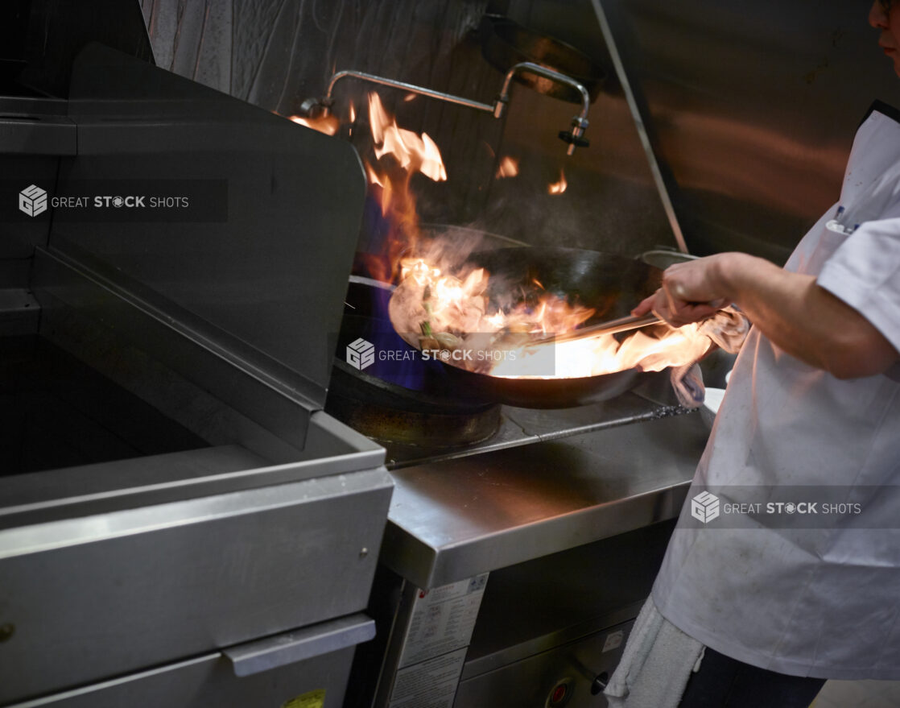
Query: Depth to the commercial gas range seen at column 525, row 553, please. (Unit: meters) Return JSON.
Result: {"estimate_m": 1.582}
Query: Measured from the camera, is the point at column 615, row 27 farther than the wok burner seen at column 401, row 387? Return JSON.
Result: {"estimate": true}
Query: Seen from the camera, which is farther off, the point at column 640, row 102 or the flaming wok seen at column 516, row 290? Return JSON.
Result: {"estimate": "point at column 640, row 102"}
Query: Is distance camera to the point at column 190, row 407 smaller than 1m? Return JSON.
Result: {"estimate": false}
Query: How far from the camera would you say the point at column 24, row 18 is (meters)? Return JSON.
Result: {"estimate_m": 1.736}
